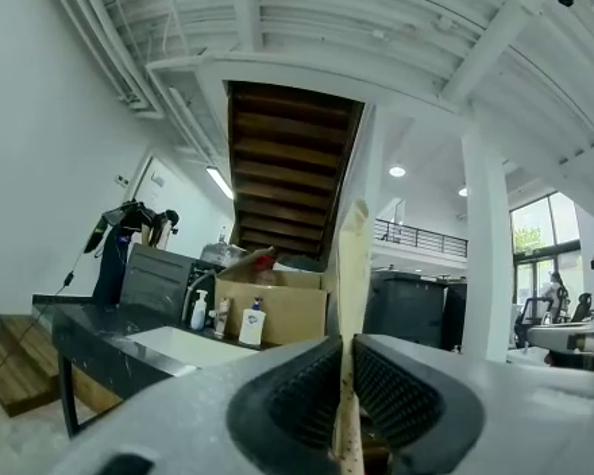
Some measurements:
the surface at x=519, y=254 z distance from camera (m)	3.95
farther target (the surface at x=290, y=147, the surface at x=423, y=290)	surface at x=290, y=147
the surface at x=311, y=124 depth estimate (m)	1.89
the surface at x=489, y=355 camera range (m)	0.76
